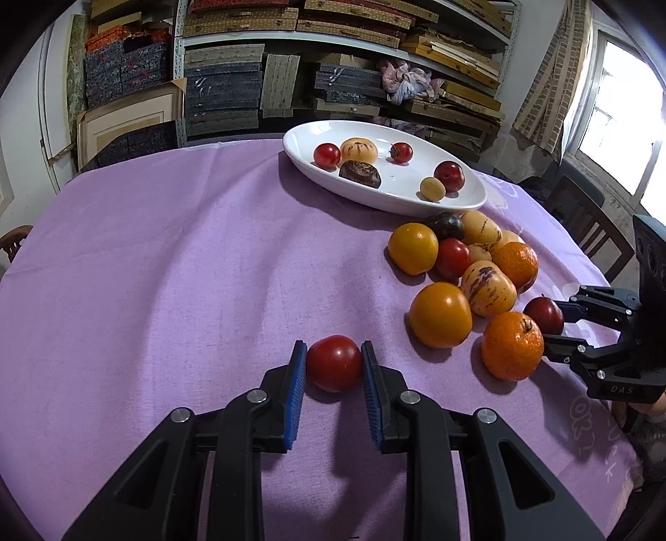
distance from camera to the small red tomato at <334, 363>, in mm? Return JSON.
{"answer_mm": 110}
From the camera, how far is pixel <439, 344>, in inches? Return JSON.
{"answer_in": 5.3}
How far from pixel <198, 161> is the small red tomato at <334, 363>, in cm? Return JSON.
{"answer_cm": 31.6}
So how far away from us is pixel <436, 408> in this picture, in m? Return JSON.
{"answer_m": 0.071}
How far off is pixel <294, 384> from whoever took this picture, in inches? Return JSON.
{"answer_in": 3.5}
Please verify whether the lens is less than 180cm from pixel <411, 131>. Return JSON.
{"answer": true}
